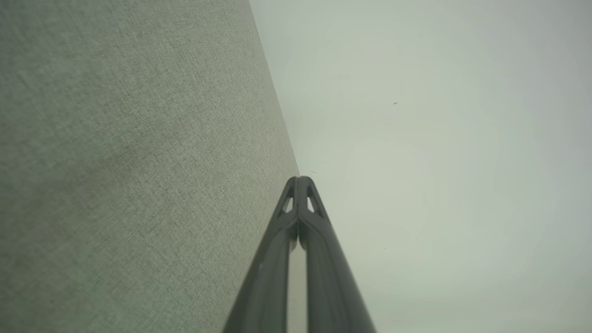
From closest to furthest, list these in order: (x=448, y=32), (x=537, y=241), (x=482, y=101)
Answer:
(x=448, y=32), (x=482, y=101), (x=537, y=241)

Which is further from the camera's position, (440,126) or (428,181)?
(428,181)

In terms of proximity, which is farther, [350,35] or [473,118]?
[473,118]

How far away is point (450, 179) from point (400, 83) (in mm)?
329

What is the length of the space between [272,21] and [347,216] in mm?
623

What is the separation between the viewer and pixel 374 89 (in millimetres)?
531

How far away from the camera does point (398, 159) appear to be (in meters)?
0.625

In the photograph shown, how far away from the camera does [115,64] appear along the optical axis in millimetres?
113

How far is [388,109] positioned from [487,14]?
258 millimetres

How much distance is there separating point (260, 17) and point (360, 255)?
860mm

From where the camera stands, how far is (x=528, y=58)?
17.24 inches

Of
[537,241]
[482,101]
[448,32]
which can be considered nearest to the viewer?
[448,32]

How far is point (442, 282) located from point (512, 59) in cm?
69.5

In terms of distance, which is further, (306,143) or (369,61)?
(306,143)

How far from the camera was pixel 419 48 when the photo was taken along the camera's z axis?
1.537 ft

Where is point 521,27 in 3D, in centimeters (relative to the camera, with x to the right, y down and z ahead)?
(45.2, -26.6, 41.2)

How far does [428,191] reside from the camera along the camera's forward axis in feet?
2.181

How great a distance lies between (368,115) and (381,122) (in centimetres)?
3.9

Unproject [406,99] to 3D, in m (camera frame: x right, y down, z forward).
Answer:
(0.268, -0.148, 0.531)

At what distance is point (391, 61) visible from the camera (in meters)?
0.492

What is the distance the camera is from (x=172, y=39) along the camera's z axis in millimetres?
144

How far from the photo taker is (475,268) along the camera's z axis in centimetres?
70.1

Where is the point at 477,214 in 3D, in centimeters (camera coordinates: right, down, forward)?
(54.1, 15.8, 64.2)
